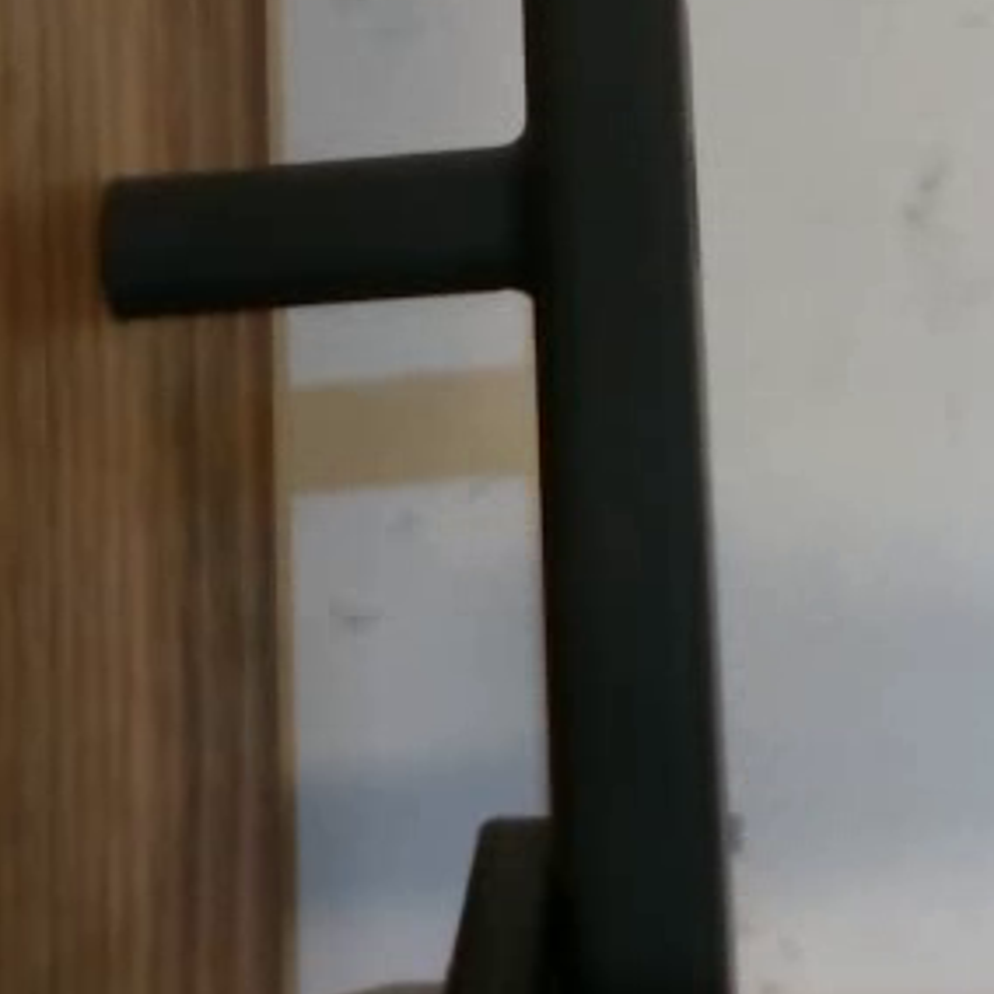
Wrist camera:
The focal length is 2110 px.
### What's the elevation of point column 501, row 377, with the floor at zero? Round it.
Its height is 0 centimetres.

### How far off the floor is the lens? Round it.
It's 25 centimetres up.

